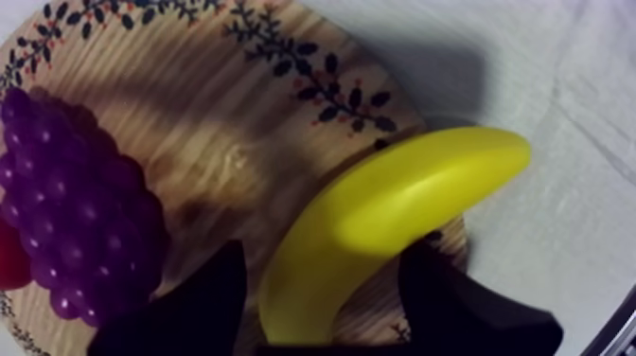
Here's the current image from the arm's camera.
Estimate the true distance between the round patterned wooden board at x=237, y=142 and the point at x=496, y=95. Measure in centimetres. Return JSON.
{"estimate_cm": 12.2}
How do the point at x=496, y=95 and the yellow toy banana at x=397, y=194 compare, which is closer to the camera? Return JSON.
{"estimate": "yellow toy banana at x=397, y=194"}
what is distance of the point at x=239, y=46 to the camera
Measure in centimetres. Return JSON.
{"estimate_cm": 14.2}
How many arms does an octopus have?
An octopus has eight arms.
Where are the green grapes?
The grapes are purple, and at the left.
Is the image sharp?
No, the image looks somewhat soft and blurry.
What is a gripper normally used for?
It is used to grasp and hold objects.
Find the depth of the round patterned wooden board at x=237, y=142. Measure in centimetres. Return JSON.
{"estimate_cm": 15.8}
